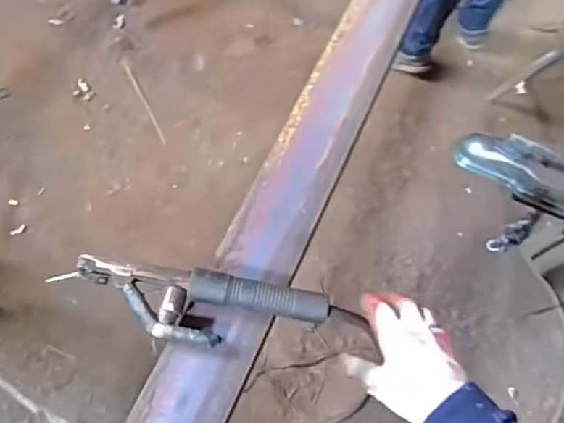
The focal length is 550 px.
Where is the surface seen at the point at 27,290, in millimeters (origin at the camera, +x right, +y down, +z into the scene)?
(-694, 216, 1453)

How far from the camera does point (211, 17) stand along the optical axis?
197.3cm

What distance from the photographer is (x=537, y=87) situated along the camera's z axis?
6.695 feet

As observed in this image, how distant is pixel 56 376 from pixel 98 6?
1.375m

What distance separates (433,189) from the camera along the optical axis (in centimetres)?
166.8

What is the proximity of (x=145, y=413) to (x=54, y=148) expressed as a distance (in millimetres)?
1243

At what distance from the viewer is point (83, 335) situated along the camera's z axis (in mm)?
1385

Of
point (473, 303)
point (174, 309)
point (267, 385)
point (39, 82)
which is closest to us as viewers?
point (174, 309)

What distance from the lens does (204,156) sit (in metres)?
1.708

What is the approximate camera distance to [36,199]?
1573 millimetres

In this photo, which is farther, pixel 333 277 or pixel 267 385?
pixel 333 277

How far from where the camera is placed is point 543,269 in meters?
1.575

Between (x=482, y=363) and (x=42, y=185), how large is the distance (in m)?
1.330

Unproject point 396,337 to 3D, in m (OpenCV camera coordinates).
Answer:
(0.111, 0.124, 0.546)

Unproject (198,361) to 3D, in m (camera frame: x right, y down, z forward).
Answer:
(-0.100, 0.179, 0.645)

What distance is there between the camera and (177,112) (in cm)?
176.1

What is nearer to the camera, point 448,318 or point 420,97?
point 448,318

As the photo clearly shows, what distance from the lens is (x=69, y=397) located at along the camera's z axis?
1.338m

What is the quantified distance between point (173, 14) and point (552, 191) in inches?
56.62

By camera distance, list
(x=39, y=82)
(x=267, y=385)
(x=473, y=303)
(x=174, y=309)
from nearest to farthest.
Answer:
1. (x=174, y=309)
2. (x=267, y=385)
3. (x=473, y=303)
4. (x=39, y=82)

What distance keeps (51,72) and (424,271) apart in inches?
52.28

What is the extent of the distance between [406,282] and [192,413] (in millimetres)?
1047

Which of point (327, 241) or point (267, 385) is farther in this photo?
point (327, 241)
